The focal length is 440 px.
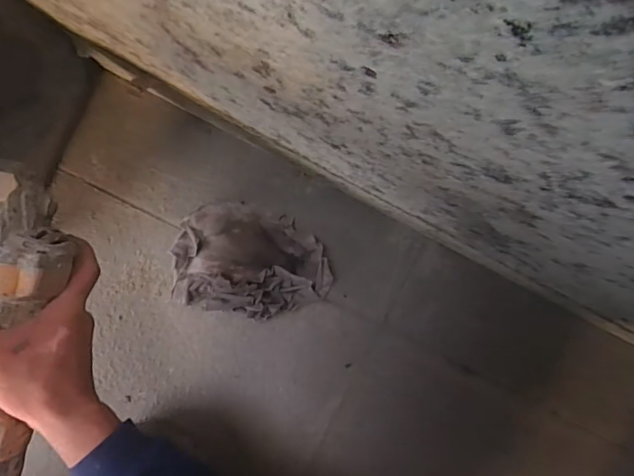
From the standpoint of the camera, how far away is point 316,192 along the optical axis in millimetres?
495

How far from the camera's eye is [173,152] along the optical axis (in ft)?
1.58

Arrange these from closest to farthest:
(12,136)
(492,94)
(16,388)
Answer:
(492,94)
(16,388)
(12,136)

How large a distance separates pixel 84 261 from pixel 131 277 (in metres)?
0.13

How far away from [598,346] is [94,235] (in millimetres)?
580

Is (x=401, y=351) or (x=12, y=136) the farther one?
(x=401, y=351)

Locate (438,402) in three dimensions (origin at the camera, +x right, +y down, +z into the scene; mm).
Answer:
(139, 187, 501)

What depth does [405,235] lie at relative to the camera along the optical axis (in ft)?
1.64

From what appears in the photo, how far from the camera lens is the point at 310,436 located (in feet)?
1.65

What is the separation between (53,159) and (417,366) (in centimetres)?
45.6

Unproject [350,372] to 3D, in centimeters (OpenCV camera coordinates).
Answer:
(3.8, 15.3, 50.1)

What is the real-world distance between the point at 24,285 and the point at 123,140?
218mm

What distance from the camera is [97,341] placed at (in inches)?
19.26

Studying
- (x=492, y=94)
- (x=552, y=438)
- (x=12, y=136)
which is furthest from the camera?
(x=552, y=438)

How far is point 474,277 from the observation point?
52.0 centimetres

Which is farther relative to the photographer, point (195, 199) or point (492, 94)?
point (195, 199)

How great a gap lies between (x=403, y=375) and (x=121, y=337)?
318mm

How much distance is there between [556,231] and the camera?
21.7 centimetres

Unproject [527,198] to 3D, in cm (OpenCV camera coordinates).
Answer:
(9.1, -1.7, 19.0)

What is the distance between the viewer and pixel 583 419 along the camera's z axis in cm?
55.2

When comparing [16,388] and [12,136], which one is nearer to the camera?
[16,388]

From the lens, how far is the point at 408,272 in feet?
1.65

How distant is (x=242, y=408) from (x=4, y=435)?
0.754 ft
